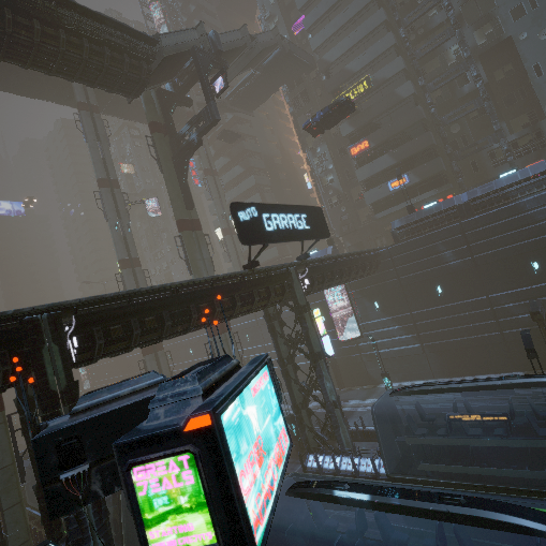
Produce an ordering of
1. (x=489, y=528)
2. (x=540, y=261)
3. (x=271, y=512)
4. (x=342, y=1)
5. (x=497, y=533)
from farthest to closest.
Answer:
1. (x=342, y=1)
2. (x=540, y=261)
3. (x=497, y=533)
4. (x=489, y=528)
5. (x=271, y=512)

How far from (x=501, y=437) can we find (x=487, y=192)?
19.9m

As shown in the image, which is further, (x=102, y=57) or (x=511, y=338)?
(x=511, y=338)

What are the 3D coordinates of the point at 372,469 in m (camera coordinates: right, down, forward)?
(5.22, 10.27, 18.25)

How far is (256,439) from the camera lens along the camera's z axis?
168 inches

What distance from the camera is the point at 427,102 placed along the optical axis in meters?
36.4

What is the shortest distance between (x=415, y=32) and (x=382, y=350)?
116 feet

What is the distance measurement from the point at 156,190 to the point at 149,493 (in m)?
78.6

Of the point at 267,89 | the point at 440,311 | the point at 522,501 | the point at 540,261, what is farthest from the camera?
the point at 267,89

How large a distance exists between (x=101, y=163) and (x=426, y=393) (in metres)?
37.2

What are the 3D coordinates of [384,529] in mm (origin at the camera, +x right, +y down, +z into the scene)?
(2871, 6598, 9011)

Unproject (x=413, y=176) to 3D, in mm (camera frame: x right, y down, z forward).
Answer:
(15380, -10627, 37487)

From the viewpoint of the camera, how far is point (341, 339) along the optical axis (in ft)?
114

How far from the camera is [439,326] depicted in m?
28.7

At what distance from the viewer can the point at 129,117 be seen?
47.8 meters

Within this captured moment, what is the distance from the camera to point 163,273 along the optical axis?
77.6 m

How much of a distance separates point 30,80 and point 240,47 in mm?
23536

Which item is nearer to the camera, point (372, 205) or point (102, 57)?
point (102, 57)

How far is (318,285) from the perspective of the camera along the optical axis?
22914 mm

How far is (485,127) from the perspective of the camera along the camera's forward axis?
120ft

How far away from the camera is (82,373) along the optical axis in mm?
77967

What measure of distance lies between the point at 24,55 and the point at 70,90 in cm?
2366

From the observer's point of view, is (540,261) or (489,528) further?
(540,261)
